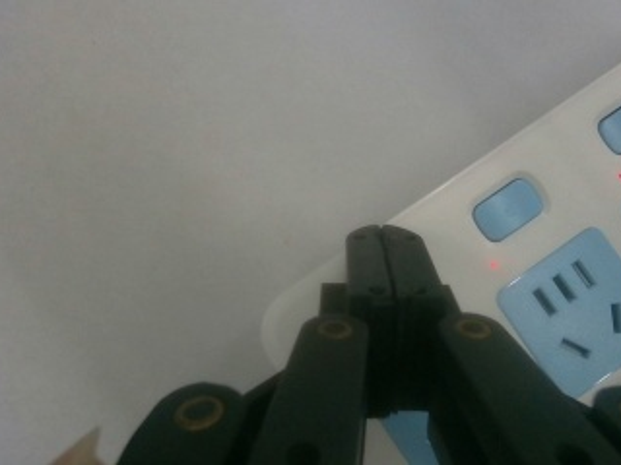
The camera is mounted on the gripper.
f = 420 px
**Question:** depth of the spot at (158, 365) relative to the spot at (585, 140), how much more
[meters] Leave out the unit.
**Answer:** 0.03

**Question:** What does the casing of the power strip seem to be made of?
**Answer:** Hard plastic

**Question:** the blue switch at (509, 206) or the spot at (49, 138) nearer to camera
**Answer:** blue switch at (509, 206)

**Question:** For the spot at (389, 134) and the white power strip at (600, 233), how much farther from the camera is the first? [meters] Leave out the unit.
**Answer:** 0.04

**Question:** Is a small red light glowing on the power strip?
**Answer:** Yes, a small red light is glowing near one of its buttons.

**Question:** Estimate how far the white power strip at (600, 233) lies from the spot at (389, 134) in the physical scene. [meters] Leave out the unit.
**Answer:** 0.07

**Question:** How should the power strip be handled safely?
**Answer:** Keep metal out of the slots

